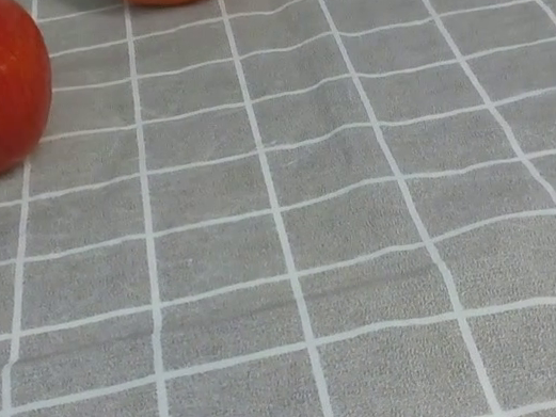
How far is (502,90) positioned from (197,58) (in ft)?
0.47

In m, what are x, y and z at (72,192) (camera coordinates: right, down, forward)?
(-0.082, -0.006, 0.389)

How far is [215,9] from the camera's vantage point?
0.49 meters

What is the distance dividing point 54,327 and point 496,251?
152mm

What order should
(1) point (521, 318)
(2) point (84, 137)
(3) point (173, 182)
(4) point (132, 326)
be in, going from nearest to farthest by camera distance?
1. (1) point (521, 318)
2. (4) point (132, 326)
3. (3) point (173, 182)
4. (2) point (84, 137)

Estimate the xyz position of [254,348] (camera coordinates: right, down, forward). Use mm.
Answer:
(-7, 44, 304)

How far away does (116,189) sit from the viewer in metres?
0.39

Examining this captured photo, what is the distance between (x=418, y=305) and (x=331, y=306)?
0.093 feet

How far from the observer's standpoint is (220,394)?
29.1 cm

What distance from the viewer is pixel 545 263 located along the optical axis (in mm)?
317

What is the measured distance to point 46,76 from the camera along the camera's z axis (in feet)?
1.30

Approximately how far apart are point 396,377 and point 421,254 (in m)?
0.06

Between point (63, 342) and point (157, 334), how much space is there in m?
0.04

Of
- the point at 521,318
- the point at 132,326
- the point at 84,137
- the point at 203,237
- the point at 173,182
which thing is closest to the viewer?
the point at 521,318

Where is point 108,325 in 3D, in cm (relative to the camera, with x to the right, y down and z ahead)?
(-5.8, 4.0, 32.6)

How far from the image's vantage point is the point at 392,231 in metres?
0.34

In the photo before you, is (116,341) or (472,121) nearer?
(116,341)

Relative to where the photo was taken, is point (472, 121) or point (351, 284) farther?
point (472, 121)

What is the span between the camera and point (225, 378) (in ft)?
0.97

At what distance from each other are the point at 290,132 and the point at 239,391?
141mm

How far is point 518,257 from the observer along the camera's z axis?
1.052ft

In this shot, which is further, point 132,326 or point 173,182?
point 173,182

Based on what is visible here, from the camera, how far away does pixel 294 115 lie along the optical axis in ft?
1.35
